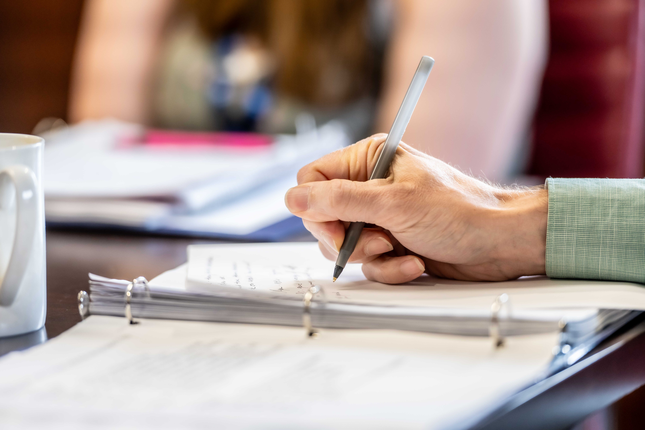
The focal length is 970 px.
(1) From where this photo was taken, how far away is the pen located at 387,154? Report lengths in centimetres. Digits only.
Solution: 56.9
(2) The length of the pen located at 387,154 is what? Report lengths in centimetres. Digits only.
Solution: 14.2
(3) Please work out how wide the pen located at 387,154 is. Report lengths in centimetres. Digits only.
Solution: 0.8
(4) How much distance separates the camera from the metal binder ring located at 496,321? Report lengths in centimetres. Digits only.
Solution: 45.4
